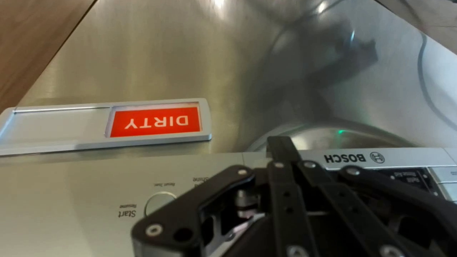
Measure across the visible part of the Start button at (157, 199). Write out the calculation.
Real size ≈ 2.0 cm
Edge pixels: (144, 209), (170, 192)
Size in pixels = sqrt((170 - 144)^2 + (209 - 192)^2) = 31 px
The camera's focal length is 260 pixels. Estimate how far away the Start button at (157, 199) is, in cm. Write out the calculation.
Depth = focal length * real size / size in pixels = 260 * 2.0 / 31 = 16.8 cm
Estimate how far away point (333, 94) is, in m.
0.301
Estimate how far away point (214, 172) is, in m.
0.192
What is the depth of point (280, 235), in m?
0.074
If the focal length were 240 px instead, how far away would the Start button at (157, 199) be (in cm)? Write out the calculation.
Depth = focal length * real size / size in pixels = 240 * 2.0 / 31 = 15.5 cm
